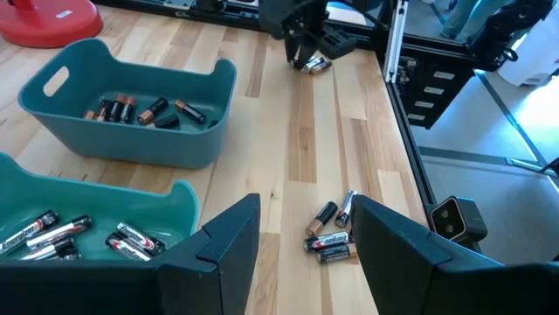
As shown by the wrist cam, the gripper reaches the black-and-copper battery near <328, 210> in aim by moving down.
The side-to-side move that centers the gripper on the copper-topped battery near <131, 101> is 218 mm to the left.
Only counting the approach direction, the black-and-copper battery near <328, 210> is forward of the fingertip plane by 192 mm.
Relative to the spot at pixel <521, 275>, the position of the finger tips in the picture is higher.
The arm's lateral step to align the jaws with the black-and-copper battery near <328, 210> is 43 mm to the right.
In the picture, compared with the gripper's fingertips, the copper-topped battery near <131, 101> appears higher.
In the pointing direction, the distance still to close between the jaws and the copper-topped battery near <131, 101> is 292 mm.
